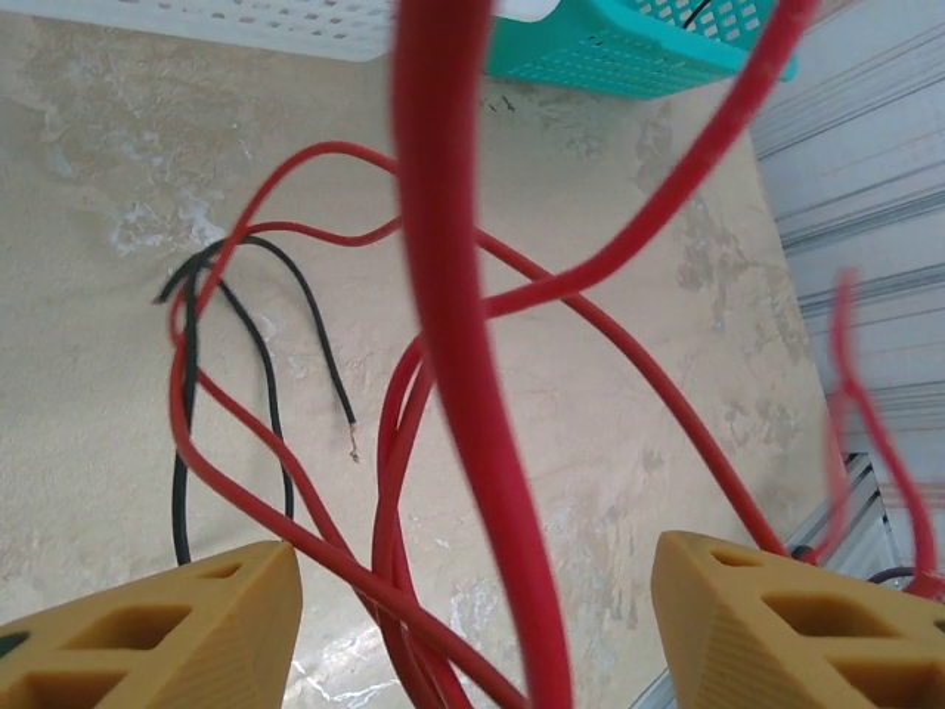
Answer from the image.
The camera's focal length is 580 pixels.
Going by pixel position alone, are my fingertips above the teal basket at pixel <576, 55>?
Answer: nope
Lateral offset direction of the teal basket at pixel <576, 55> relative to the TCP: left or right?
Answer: right
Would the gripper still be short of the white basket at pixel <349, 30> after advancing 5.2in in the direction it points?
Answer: yep
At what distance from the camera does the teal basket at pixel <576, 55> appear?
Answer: 12.7in
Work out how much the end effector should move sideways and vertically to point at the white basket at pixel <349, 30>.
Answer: 2.1in to the left, 3.5in up
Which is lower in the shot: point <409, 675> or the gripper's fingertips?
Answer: point <409, 675>
